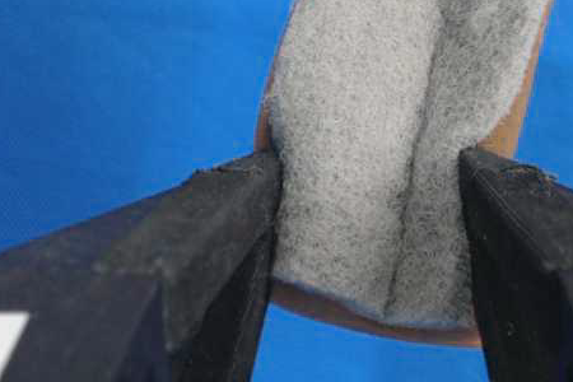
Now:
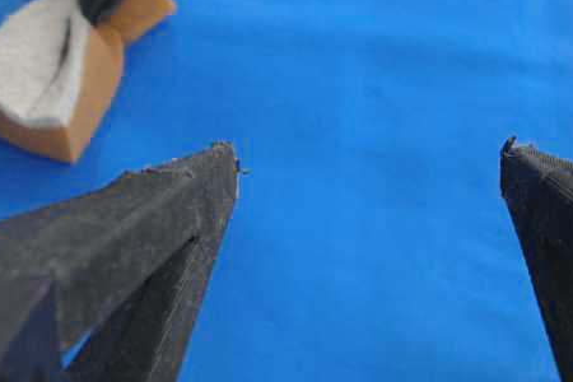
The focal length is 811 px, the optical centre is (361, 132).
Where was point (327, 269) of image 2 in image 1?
[332, 360]
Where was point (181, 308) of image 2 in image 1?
on the gripper
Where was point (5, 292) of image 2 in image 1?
on the gripper
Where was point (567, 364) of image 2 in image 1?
on the gripper
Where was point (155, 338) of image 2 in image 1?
on the gripper
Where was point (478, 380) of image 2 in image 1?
out of view
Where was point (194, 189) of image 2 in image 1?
on the gripper
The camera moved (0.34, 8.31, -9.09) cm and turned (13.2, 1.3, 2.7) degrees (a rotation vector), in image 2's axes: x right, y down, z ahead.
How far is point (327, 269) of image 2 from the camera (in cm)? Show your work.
Match in image 1: (332, 360)
Lens distortion: small
Without the rotation = (332, 360) rotated by (-13.2, -1.3, -2.7) degrees = (326, 582)
Shift in y = 582 - 269 = 313 px
Pixels from centre = 582 - 132 = 450 px
Depth = (focal length * move down - pixels from centre * move ahead) / shift = (811 * 8.31 - 450 * (-9.09)) / 313 = (6739.41 - (-4090.5)) / 313 = 10829.91 / 313 = 34.6 cm
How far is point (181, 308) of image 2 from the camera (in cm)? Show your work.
Match in image 1: it moves with the camera, so can't triangulate
Depth: about 13.6 cm
